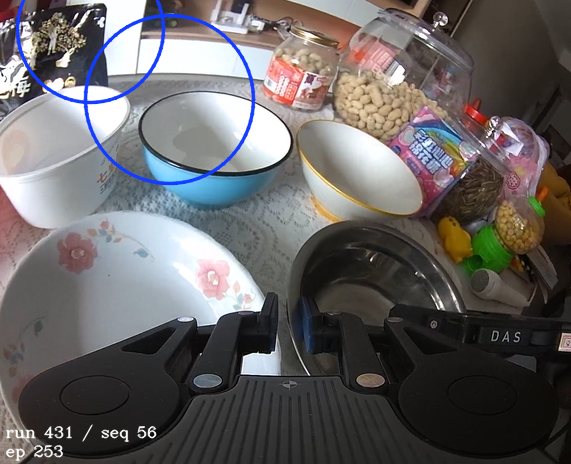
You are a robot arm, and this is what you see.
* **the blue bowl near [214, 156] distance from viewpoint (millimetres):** 295
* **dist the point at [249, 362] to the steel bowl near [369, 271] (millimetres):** 132
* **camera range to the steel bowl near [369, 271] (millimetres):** 235
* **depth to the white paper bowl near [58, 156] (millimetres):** 230
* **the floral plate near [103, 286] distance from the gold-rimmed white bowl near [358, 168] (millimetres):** 311
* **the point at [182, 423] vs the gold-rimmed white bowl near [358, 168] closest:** point at [182, 423]
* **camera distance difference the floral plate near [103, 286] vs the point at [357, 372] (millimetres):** 105
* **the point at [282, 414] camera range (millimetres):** 48
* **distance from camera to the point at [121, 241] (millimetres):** 178
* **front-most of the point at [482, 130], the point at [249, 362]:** point at [249, 362]
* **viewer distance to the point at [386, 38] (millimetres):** 377
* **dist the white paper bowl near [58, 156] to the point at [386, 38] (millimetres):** 530
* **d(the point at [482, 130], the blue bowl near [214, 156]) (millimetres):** 398
